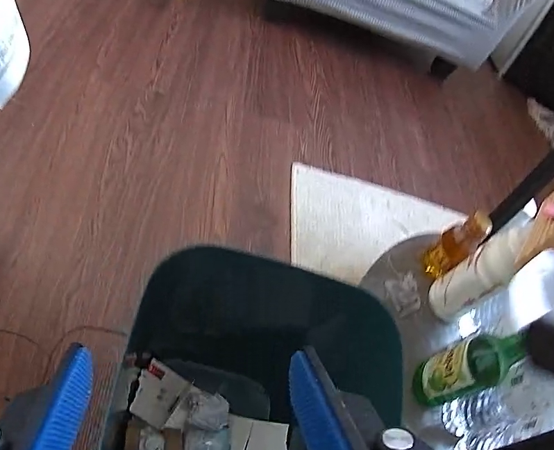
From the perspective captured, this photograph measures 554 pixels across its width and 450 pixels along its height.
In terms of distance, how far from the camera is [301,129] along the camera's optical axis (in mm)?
879

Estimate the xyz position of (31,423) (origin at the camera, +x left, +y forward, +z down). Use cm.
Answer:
(4.9, 7.0, 4.1)

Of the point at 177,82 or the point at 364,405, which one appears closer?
the point at 364,405

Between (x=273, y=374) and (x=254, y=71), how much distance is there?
68.4 cm

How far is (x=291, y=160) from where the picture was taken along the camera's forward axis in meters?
0.821

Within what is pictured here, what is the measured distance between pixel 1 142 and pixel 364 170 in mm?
710

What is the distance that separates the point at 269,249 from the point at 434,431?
382 mm

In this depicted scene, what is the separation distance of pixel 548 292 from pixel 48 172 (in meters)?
0.700

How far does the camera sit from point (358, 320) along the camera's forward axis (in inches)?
14.93

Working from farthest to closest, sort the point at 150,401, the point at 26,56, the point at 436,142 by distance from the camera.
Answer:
the point at 436,142, the point at 150,401, the point at 26,56

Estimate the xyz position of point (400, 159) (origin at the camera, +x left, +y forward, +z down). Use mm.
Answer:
(-287, 943, -149)

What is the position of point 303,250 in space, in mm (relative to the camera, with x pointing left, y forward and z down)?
(-45, 715, 42)

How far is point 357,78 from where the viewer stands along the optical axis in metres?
1.068

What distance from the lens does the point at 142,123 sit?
752 millimetres

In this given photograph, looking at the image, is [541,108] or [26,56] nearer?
[26,56]

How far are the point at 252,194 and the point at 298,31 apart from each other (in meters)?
0.620

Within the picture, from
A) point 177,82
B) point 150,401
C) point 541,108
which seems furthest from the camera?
point 541,108

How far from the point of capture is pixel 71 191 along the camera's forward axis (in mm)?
629

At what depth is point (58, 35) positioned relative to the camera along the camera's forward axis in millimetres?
827

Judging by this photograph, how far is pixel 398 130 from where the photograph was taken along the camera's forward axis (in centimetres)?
100.2

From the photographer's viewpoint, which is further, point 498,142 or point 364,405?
point 498,142

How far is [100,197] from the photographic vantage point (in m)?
0.641

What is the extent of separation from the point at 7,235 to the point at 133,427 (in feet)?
1.146
